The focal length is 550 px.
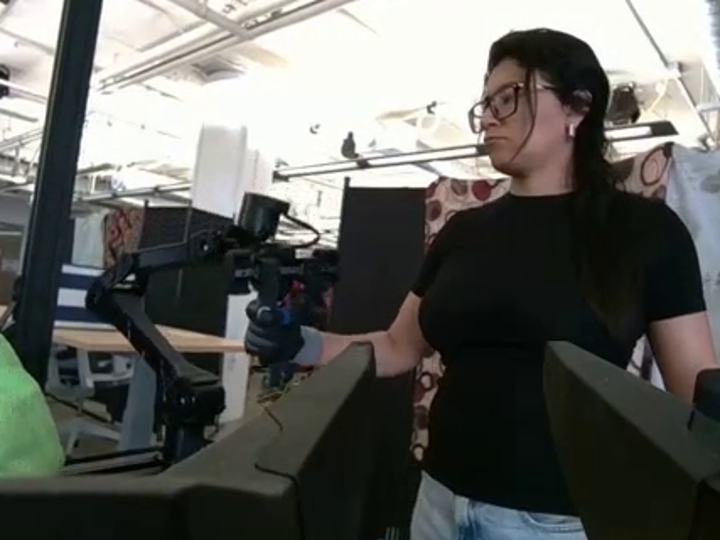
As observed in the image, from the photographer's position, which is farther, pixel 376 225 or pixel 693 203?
pixel 376 225

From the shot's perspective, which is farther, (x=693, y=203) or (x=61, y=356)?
(x=61, y=356)

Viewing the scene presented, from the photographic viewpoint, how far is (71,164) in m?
0.777

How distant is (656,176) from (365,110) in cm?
339.7

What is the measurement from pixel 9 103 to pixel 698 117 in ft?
18.099

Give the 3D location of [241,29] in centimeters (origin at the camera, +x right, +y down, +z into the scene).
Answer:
(-75.5, -156.0, 361.8)

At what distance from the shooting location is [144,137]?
5019 mm

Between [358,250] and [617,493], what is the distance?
2857 mm

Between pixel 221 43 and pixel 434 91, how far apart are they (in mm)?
1650

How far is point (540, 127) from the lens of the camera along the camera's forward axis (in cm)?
72.2

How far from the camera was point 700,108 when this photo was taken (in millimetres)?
3432

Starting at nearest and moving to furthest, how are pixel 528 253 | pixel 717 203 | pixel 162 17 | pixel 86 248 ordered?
pixel 528 253, pixel 717 203, pixel 162 17, pixel 86 248

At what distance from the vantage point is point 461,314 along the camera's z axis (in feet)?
2.449

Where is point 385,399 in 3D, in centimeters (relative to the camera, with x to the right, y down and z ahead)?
(13.1, 63.2, 268.3)

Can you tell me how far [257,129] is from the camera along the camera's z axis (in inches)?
195.52

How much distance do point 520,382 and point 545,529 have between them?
6.79 inches

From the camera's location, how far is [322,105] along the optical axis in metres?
4.943

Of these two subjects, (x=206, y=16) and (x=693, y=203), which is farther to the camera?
(x=206, y=16)

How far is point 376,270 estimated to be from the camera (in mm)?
2827

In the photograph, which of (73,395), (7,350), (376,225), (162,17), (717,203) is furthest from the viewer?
(162,17)

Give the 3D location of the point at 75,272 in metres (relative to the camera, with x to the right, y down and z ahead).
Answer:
(-1.121, 0.010, 2.276)

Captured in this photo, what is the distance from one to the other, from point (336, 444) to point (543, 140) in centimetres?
72.9

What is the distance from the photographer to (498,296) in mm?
713
